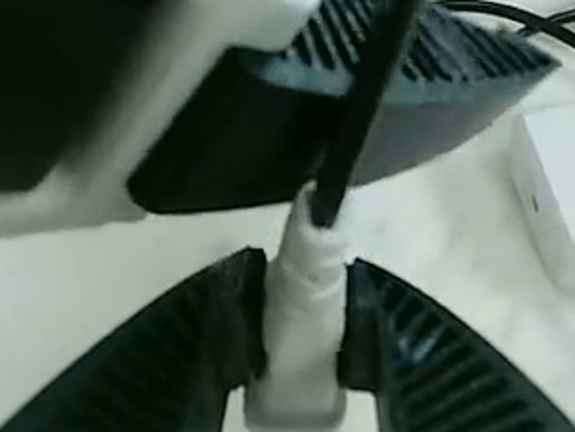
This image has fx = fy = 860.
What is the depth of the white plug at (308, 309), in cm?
11.7
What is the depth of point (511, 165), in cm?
27.1
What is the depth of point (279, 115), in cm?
8.8
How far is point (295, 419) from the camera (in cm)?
12.5
